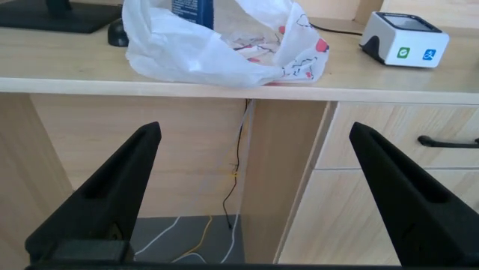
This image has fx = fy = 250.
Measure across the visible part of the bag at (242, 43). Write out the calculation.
Actual size ~ 29.1 cm
Endpoints: (129, 43), (326, 43)
Size in pixels = 326 - 129 = 197 px
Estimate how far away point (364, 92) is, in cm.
33.3
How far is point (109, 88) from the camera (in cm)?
30.3
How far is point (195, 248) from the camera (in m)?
1.104
